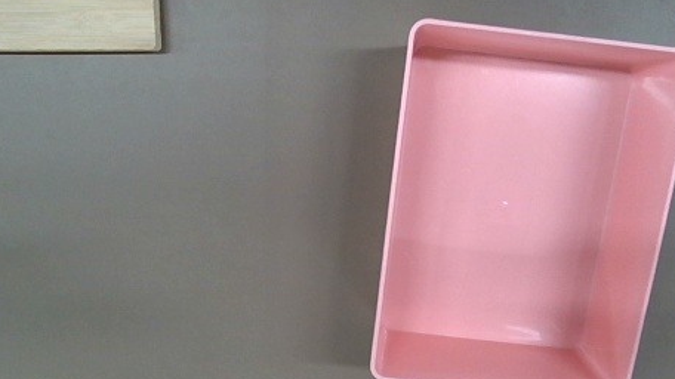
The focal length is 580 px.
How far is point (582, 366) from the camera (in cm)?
59.5
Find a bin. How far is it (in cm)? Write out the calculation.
Pixel: (649, 224)
Opposite edges: (389, 198), (664, 231)
Apparent span = √((664 − 389)² + (231 − 198)²) = 277 px
True span ≈ 26.0 cm
Depth = focal length × true span ÷ apparent span = 580 × 26.0 ÷ 277 = 54.4 cm
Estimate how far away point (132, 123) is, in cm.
58.7
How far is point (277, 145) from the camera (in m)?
0.590
